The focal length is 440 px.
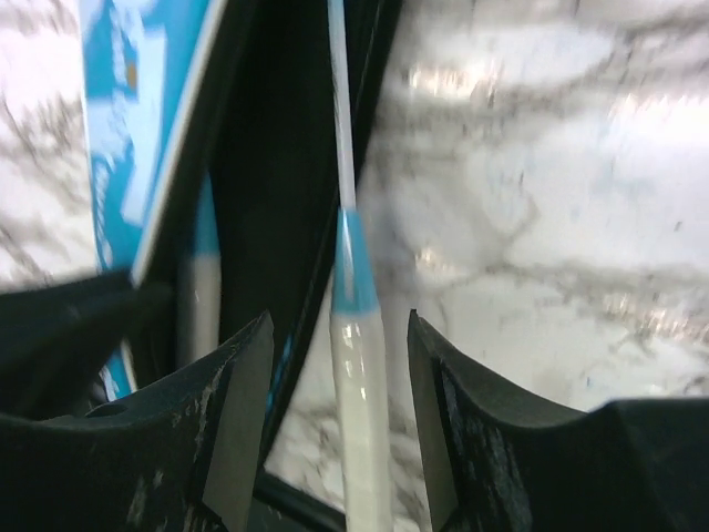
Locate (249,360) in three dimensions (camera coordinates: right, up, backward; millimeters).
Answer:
(-29, -25, -116)

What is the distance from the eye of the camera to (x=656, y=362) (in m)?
0.191

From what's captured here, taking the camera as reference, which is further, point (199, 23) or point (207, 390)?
point (199, 23)

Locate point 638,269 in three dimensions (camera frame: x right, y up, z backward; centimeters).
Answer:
(12.1, -0.1, -18.5)

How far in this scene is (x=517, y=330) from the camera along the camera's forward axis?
8.39 inches

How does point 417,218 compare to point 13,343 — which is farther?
point 417,218

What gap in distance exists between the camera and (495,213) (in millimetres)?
203

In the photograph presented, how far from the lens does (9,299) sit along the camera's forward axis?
0.452 feet

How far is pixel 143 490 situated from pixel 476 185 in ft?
0.592

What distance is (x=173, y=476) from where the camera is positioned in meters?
0.069

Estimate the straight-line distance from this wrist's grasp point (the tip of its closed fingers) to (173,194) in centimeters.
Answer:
7.3

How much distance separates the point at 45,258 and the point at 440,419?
0.387 m

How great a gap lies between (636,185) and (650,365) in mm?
81

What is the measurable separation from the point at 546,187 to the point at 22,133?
37.2 cm

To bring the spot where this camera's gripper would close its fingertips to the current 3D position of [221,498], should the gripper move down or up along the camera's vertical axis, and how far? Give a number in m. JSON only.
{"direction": "down", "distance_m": 0.029}

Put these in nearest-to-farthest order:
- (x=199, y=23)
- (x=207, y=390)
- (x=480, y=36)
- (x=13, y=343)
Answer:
(x=207, y=390)
(x=13, y=343)
(x=199, y=23)
(x=480, y=36)

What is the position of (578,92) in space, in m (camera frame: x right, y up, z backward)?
(0.091, 0.072, -0.177)

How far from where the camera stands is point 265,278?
0.265 meters

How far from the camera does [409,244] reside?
224mm

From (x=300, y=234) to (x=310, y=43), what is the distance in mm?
98

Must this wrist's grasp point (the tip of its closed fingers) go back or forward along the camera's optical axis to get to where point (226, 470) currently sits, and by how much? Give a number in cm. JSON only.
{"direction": "back", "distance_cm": 5.4}

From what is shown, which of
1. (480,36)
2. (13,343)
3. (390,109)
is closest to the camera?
(13,343)

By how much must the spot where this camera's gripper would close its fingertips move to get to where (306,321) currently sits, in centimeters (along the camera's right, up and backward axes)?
(-2.5, -1.3, -11.3)

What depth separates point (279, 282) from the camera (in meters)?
0.262

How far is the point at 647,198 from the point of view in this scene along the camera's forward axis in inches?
6.95

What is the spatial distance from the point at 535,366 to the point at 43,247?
381mm
